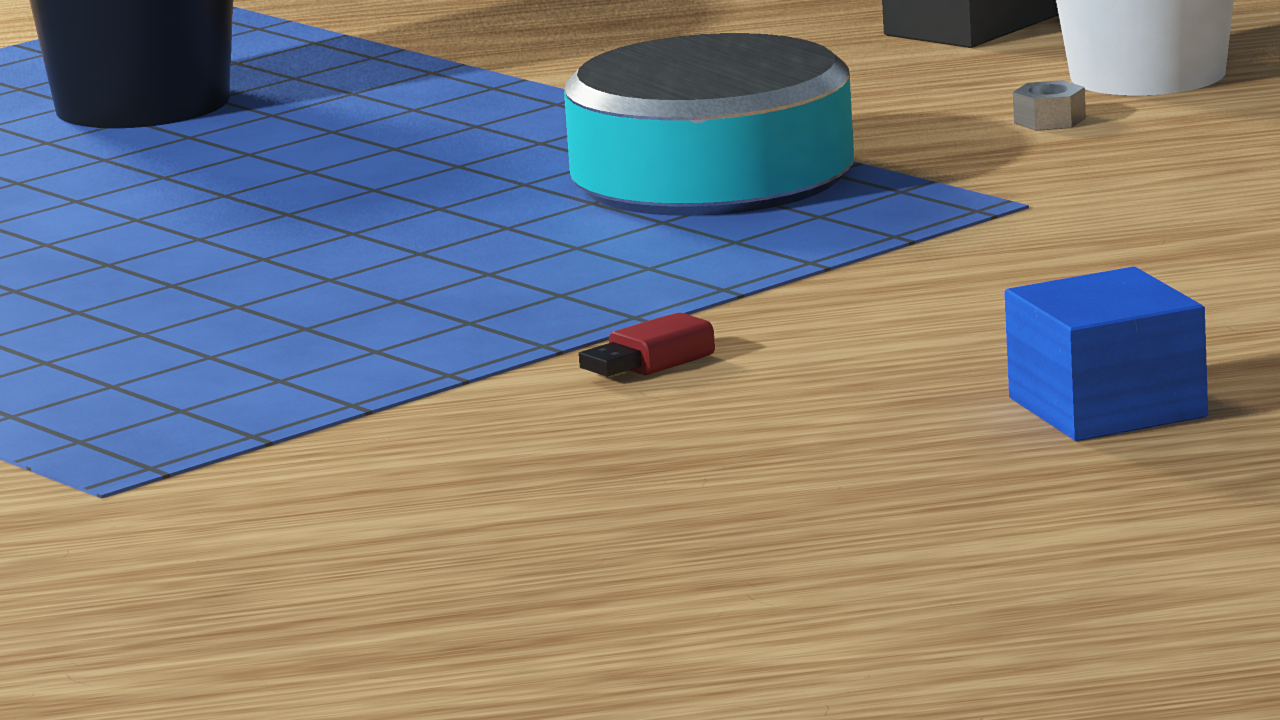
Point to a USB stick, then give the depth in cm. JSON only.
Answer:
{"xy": [651, 346], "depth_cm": 136.7}

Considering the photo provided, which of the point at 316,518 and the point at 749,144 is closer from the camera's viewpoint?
the point at 316,518

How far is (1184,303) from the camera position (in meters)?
1.30

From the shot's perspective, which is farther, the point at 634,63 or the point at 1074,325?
the point at 634,63

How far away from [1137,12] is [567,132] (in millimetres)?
189

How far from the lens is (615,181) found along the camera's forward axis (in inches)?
59.51

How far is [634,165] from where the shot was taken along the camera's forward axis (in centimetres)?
150.6

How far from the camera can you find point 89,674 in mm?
1186

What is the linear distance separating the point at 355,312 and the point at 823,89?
0.543ft

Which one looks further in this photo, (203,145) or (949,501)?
(203,145)

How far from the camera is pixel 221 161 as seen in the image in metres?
1.60

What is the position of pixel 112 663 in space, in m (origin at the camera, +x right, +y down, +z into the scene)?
(-0.122, 0.070, 1.191)

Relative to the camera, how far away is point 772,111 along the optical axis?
149.8cm

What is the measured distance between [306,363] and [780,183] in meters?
0.18

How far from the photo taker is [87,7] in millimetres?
1629

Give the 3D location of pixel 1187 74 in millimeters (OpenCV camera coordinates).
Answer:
(170, -89, 1606)

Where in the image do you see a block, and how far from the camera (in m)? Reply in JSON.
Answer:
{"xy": [1106, 353], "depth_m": 1.293}

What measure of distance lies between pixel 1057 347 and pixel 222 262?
301mm

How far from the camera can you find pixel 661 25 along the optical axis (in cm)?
173.1
